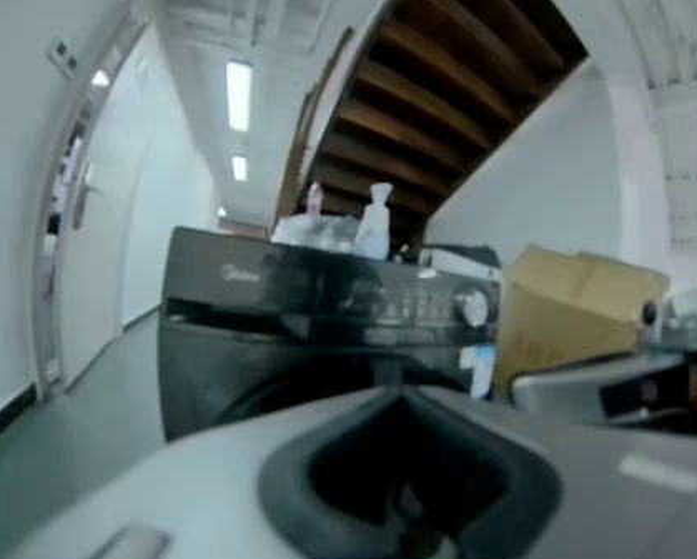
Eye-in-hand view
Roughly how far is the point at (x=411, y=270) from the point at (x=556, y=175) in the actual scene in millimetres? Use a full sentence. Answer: Going straight from the point at (x=411, y=270) to the point at (x=556, y=175) covers 1652mm.
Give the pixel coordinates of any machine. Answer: (x=313, y=320)
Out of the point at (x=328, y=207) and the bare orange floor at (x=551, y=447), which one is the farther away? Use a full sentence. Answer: This image doesn't seem to have a bare orange floor in it.
